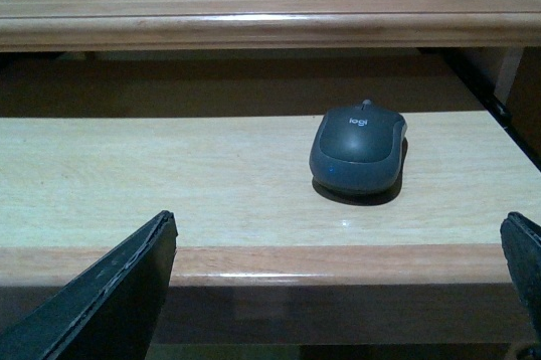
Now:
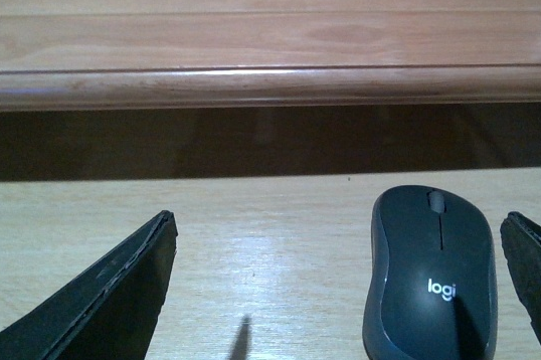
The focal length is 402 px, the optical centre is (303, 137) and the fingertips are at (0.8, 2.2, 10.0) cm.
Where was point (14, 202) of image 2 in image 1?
[77, 126]
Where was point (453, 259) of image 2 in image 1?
[368, 112]
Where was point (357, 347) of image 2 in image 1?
[307, 185]
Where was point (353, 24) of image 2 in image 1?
[308, 2]
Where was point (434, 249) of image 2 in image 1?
[357, 109]
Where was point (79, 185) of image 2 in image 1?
[123, 120]
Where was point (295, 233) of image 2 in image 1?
[270, 139]
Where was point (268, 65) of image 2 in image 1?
[253, 13]
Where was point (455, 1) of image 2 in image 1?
out of view
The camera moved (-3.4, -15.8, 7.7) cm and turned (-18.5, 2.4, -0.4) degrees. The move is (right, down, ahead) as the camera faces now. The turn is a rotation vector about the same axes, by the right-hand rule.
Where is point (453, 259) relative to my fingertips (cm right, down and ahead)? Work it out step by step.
In image 1: (368, 112)
Lens distortion: small
Without the rotation = (368, 112) rotated by (18.5, -2.4, 0.4) degrees = (356, -25)
Parallax in y = -25 − 259 = -284 px
Pixels from centre = -25 − 137 = -162 px
Depth = (focal length × move down − pixels from centre × move ahead) / parallax = (402 × (-15.8) − (-162) × 7.7) / (-284) = (-6351.6 − (-1247.4)) / (-284) = -5104.2 / (-284) = 18.0 cm
Right of the camera = (x − centre x) × depth / focal length = (453 − 303) × 18.0 / 402 = 6.7 cm
Down from the camera = (y − centre y) × depth / focal length = (259 − 137) × 18.0 / 402 = 5.5 cm
From the fingertips = (right, down, depth) − fingertips = (6.7, 5.5, 18.0) − (0.8, 2.2, 10.0) = (5.9, 3.3, 8.0) cm
Is that point where the fingertips would close? no
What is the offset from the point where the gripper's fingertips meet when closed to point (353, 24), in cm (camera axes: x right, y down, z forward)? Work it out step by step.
In image 1: (308, 2)
Lens distortion: small
Without the rotation = (308, 2) rotated by (18.5, -2.4, 0.4) degrees = (292, -167)
Parallax in y = -167 − 24 = -191 px
Pixels from centre = -167 − 137 = -304 px
Depth = (focal length × move down − pixels from centre × move ahead) / parallax = (402 × (-15.8) − (-304) × 7.7) / (-191) = (-6351.6 − (-2340.8)) / (-191) = -4010.8 / (-191) = 21.0 cm
Right of the camera = (x − centre x) × depth / focal length = (353 − 303) × 21.0 / 402 = 2.6 cm
Down from the camera = (y − centre y) × depth / focal length = (24 − 137) × 21.0 / 402 = -5.9 cm
From the fingertips = (right, down, depth) − fingertips = (2.6, -5.9, 21.0) − (0.8, 2.2, 10.0) = (1.8, -8.1, 11.0) cm
Is that point where the fingertips would close? no
